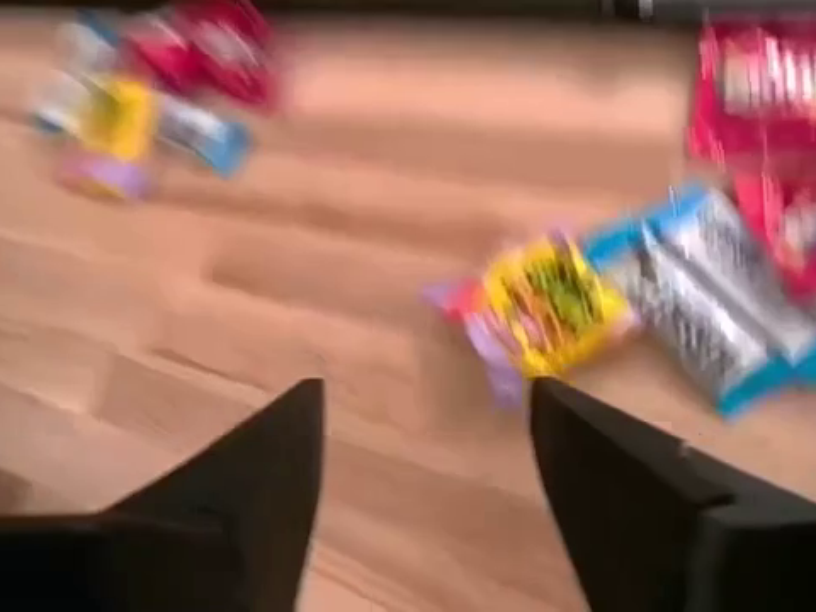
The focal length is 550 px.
Which way, left or right in the image, would the blue-and-white packet at pixel (x=721, y=306) be shoved if the yellow packet at pixel (x=556, y=306) were pushed straight into it?
right
If the blue-and-white packet at pixel (x=721, y=306) were knocked straight sideways toward the closer of the photo's left and right edges, which edge would it head for, right or left?
right
If someone crossed the yellow packet at pixel (x=556, y=306) over to the gripper's opposite side, would it move left or right as seen by the camera?
left
